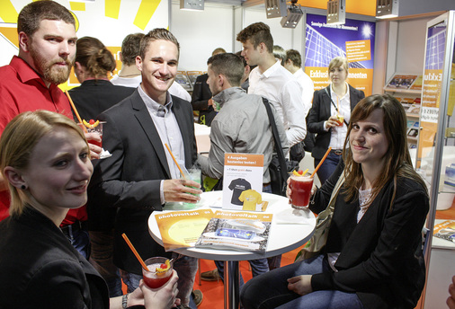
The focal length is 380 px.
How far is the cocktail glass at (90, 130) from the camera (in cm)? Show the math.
Edge pixels: (91, 119), (92, 144)
True span ≈ 11.8 cm
Span in the image = sqrt((92 - 91)^2 + (144 - 119)^2) = 25 px
Distance from the camera = focal length * true span / span in the image = 380 * 11.8 / 25 = 179.4 cm
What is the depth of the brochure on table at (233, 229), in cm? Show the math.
Edge pixels: (204, 228), (269, 234)
True span ≈ 28.9 cm
Span in the image = sqrt((269 - 204)^2 + (234 - 228)^2) = 65 px
Distance from the camera = focal length * true span / span in the image = 380 * 28.9 / 65 = 169.0 cm
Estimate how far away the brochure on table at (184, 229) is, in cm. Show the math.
Edge pixels: (156, 222), (214, 214)
True span ≈ 27.1 cm
Span in the image = sqrt((214 - 156)^2 + (222 - 214)^2) = 59 px
Distance from the camera = focal length * true span / span in the image = 380 * 27.1 / 59 = 174.5 cm
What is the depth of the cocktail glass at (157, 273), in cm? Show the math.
Edge pixels: (157, 256), (157, 288)
True span ≈ 11.7 cm
Span in the image = 288 - 256 = 32 px
Distance from the camera = focal length * true span / span in the image = 380 * 11.7 / 32 = 138.9 cm
